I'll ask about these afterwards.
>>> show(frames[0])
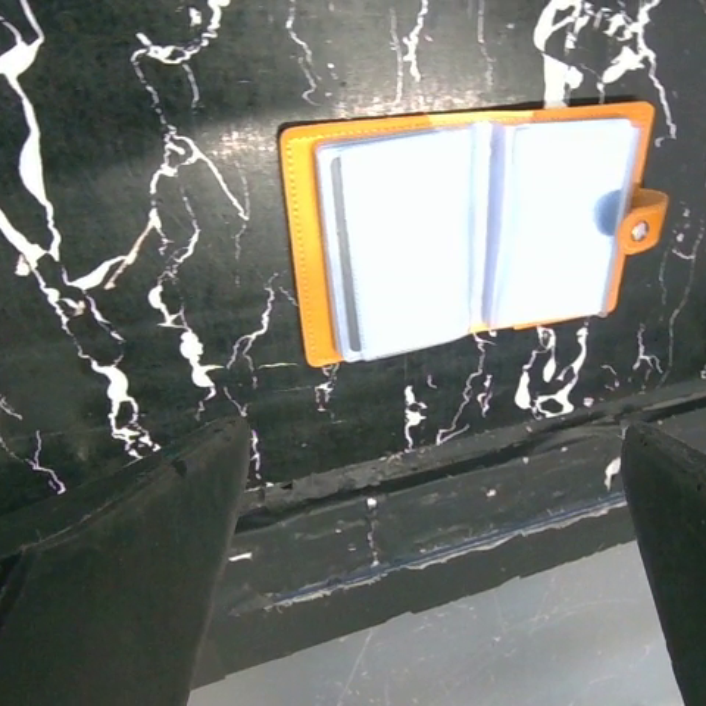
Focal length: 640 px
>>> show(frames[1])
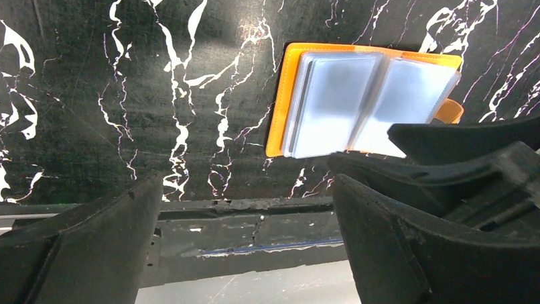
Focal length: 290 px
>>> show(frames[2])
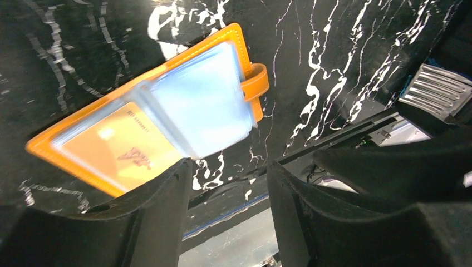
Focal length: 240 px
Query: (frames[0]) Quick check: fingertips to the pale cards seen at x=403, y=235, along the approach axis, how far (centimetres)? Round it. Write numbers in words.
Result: twelve centimetres
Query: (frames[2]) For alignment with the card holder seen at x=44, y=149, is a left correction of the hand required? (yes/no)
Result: yes
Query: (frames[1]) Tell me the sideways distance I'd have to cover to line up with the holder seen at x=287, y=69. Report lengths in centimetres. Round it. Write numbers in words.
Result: right three centimetres
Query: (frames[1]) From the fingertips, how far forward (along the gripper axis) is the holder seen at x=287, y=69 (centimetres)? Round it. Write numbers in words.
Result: ten centimetres
